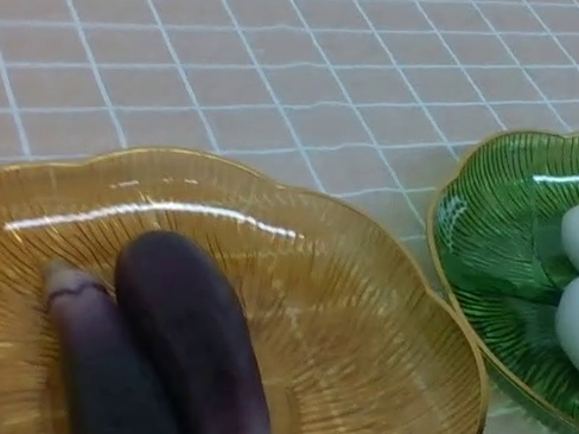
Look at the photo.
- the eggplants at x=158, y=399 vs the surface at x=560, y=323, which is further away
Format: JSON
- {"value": "surface at x=560, y=323"}
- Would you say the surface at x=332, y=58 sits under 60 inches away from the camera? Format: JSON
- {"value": true}
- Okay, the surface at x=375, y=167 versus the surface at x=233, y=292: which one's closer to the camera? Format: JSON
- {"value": "surface at x=233, y=292"}
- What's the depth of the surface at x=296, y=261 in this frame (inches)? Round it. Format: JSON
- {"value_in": 20}
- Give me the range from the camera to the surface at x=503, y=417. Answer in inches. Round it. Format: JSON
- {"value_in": 19}
